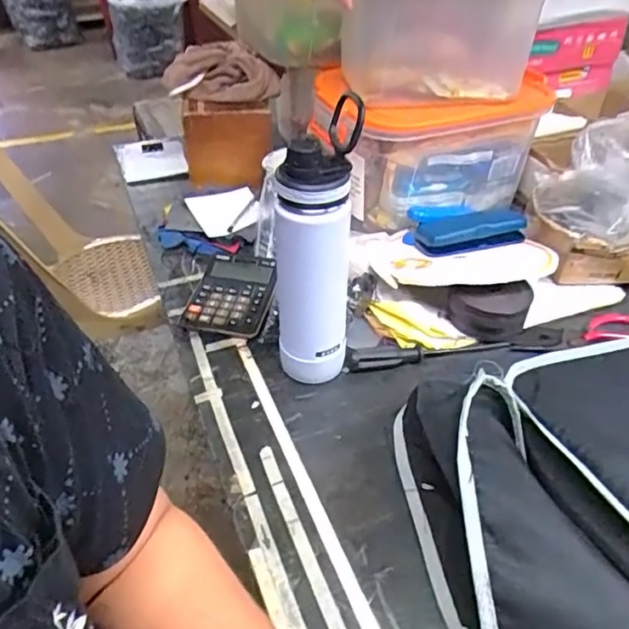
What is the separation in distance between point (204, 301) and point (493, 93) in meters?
0.519

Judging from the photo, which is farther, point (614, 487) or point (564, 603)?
point (614, 487)

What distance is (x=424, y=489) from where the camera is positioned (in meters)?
0.529

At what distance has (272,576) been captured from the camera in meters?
0.480

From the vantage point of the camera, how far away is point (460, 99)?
0.804 meters

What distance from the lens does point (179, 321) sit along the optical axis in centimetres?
72.2

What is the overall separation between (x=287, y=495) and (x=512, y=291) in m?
0.364

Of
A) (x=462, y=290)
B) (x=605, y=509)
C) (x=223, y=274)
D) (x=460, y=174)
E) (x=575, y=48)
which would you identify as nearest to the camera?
(x=605, y=509)

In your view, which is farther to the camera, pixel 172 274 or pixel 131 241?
pixel 131 241

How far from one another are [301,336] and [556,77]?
816 millimetres

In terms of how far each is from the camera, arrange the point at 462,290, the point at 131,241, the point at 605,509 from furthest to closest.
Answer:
the point at 131,241 → the point at 462,290 → the point at 605,509

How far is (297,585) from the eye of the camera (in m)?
0.472

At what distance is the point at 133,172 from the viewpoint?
108.8 centimetres

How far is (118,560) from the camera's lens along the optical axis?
349 millimetres

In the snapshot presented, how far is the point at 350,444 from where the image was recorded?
0.585m

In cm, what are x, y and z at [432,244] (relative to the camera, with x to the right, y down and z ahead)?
(16.6, -9.9, 79.6)

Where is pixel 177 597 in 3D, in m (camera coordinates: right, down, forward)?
(-0.085, 0.175, 0.349)

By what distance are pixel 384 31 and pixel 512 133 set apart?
0.256 metres

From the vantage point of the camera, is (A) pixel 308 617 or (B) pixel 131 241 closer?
(A) pixel 308 617

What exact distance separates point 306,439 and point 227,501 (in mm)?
102

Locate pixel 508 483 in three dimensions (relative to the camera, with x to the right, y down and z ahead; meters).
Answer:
(0.149, 0.129, 0.434)

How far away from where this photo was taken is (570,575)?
1.293ft

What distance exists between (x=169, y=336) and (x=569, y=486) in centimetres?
47.4
